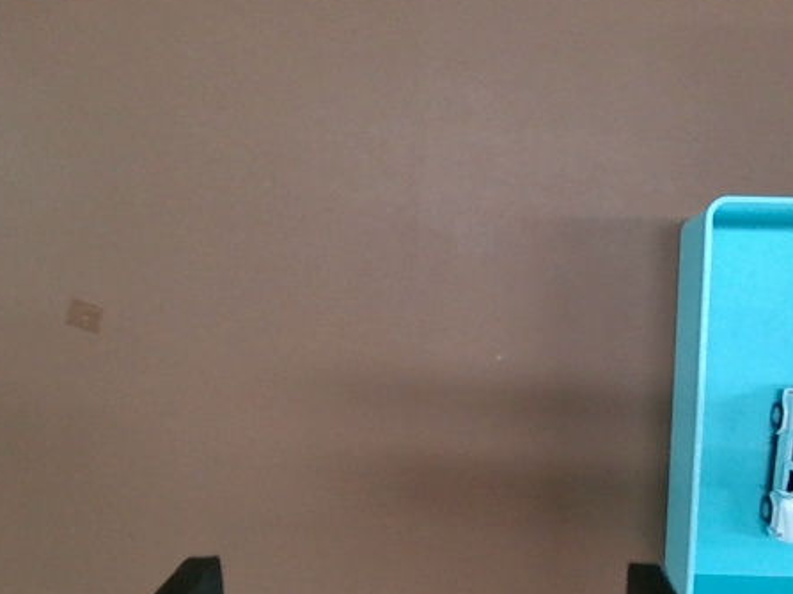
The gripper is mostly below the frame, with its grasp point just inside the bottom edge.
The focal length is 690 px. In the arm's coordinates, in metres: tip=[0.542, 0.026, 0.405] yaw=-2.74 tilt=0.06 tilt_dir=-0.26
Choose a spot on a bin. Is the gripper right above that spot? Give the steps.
Bin: pixel (685, 417)
Where the gripper would land: (482, 364)
Error right in the picture ~ 0.152 m
Error up in the picture ~ -0.033 m
Picture right, in the arm's axes = (cos(yaw), sin(yaw)) = (cos(-2.74), sin(-2.74)) = (-0.920, -0.391)
Picture up, in the arm's axes = (-sin(yaw), cos(yaw)) = (0.391, -0.920)
Move = error right * picture right + error up * picture up = 0.152 * (-0.920, -0.391) + (-0.033) * (0.391, -0.920) = (-0.153, -0.029) m
New position = tip + move = (0.542, 0.026) + (-0.153, -0.029) = (0.389, -0.003) m
Length of the move = sqrt((-0.153)**2 + (-0.029)**2) = 0.156 m
Lined up (within 0.02 m)? 0.156 >= 0.02, so no
